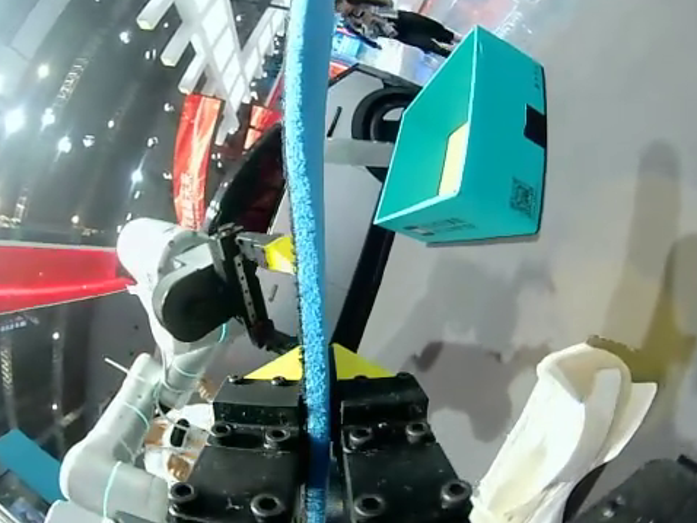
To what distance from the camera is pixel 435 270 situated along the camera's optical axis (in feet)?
2.11

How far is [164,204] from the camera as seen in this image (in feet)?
19.35

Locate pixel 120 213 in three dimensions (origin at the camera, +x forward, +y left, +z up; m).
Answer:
(5.058, 4.675, 0.907)

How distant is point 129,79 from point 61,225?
119.38 inches

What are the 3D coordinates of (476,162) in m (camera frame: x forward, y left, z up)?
(0.334, -0.155, 0.115)

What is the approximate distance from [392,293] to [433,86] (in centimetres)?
53.8

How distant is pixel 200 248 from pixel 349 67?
3074 millimetres

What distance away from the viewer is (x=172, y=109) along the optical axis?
5315 mm

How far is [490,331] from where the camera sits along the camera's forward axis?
1.326 ft

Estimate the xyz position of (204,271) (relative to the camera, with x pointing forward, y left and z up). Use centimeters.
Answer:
(26.8, 13.3, -1.1)

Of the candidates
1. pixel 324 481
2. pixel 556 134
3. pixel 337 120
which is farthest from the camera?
pixel 337 120

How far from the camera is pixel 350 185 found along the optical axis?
272.0 cm

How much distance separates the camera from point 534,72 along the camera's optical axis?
364 mm

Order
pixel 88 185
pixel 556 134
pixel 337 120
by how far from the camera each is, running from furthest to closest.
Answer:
1. pixel 88 185
2. pixel 337 120
3. pixel 556 134

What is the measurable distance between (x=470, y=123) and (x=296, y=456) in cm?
38.1

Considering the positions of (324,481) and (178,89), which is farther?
(178,89)

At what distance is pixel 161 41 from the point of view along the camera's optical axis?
4.12 m

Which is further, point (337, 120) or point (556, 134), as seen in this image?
point (337, 120)

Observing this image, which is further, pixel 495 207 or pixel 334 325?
pixel 334 325

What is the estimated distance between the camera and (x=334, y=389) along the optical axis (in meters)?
0.09

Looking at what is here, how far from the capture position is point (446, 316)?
21.15 inches

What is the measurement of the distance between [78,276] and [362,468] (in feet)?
21.07

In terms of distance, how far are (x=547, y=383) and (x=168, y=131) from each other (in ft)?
23.73
